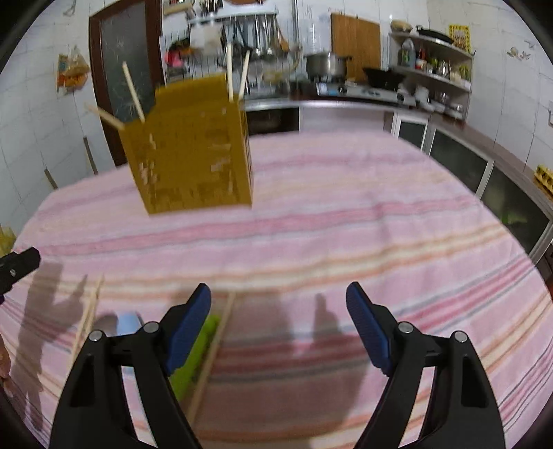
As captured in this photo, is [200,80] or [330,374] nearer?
[330,374]

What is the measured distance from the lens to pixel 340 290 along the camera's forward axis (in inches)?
6.42

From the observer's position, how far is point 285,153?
1.174 feet

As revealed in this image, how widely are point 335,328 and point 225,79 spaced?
0.299 m

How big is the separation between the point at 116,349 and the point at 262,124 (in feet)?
3.697

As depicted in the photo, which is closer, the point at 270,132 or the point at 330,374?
the point at 330,374

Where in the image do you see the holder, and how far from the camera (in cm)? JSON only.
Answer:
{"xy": [193, 149], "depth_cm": 20.8}

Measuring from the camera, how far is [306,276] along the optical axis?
0.578 ft

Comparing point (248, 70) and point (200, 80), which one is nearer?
point (200, 80)

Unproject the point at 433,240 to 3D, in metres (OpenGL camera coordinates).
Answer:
(0.170, -0.015, -0.187)

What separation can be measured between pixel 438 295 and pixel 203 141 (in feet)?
0.901

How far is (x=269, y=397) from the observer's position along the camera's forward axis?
0.104m

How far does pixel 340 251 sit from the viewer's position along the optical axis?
0.193 metres

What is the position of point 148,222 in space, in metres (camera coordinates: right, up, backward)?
(-0.171, 0.006, -0.245)

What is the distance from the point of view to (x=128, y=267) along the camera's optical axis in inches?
7.40

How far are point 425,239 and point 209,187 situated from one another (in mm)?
251

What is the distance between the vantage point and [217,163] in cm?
22.2

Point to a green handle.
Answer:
(193, 359)

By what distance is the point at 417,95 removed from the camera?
4.058ft
